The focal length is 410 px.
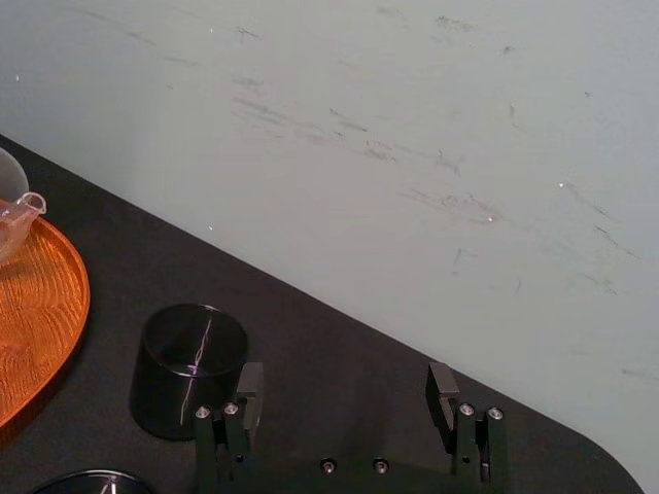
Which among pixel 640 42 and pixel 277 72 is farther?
pixel 277 72

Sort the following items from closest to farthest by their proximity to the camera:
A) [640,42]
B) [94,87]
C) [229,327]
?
[229,327] → [640,42] → [94,87]

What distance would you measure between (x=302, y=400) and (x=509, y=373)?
23.8 cm

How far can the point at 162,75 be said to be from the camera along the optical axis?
431 millimetres

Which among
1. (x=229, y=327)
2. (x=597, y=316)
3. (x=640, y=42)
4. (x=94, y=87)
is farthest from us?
(x=94, y=87)

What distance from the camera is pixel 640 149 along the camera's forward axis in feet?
1.09

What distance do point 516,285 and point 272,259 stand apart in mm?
259

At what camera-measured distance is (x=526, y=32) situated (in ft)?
1.08

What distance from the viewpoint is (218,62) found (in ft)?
1.34

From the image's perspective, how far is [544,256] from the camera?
38.1 cm

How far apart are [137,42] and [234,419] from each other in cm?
43.4

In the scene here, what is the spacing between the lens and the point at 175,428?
0.24 meters

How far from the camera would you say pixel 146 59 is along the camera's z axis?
0.43m

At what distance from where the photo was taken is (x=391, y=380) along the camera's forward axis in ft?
1.23

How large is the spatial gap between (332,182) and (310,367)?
18.4cm

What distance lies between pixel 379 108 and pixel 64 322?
316mm

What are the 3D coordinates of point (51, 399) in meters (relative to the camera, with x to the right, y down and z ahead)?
(-0.172, 0.090, 0.247)

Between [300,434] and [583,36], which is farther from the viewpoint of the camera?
[583,36]

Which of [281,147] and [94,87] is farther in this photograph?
[94,87]

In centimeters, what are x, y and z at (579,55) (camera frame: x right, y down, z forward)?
(20.0, -16.1, 32.5)

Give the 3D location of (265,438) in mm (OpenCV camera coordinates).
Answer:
(-45, 127, 275)

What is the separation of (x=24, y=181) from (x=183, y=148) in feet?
0.54

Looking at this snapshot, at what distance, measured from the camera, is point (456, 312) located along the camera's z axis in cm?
42.1
